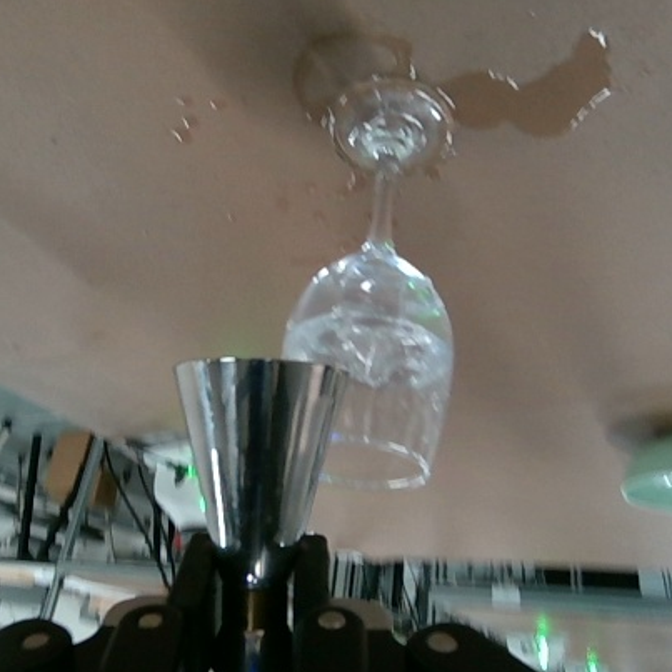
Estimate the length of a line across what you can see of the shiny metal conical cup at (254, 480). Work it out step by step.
True size: about 4.8 cm
Edge pixels: (248, 586), (261, 361)
Size in pixels = sqrt((261 - 248)^2 + (586 - 361)^2) = 225 px
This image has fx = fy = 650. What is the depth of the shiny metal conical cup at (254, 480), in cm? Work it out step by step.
Distance from the camera = focal length * true size / size in pixels = 650 * 4.8 / 225 = 13.9 cm
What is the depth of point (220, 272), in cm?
51.0
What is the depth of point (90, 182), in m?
0.435
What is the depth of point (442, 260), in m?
0.456
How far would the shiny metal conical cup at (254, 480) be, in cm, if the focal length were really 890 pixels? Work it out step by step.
Distance from the camera = focal length * true size / size in pixels = 890 * 4.8 / 225 = 19.0 cm
